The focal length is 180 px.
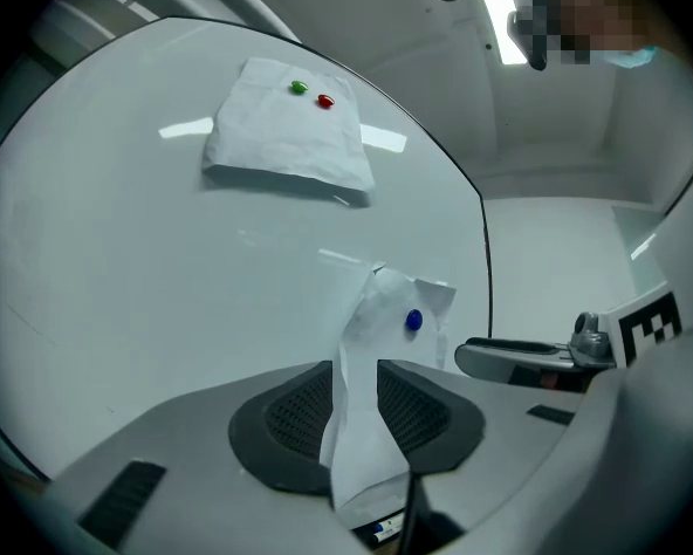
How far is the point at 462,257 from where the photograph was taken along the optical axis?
34.6cm

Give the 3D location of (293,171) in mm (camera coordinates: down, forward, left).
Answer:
(-115, 171, 59)

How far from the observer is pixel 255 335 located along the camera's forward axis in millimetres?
142

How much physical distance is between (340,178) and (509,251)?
5.151ft

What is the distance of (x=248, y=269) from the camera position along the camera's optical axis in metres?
0.15

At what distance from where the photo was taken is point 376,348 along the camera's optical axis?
197 millimetres

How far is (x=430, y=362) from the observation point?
0.24 metres

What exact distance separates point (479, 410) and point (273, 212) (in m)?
0.20

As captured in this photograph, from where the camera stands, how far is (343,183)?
20.1 cm

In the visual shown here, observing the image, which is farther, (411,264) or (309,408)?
(411,264)

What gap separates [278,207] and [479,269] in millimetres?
473

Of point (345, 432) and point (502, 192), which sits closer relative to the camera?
point (345, 432)

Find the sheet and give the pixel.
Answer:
(390, 309)

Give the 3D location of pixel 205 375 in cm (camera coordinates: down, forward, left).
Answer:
(8.1, 11.5, 11.7)

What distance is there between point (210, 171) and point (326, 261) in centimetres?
15.4

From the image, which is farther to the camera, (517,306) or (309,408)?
(517,306)

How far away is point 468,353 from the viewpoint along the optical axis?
0.14 metres

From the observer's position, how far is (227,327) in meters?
0.13
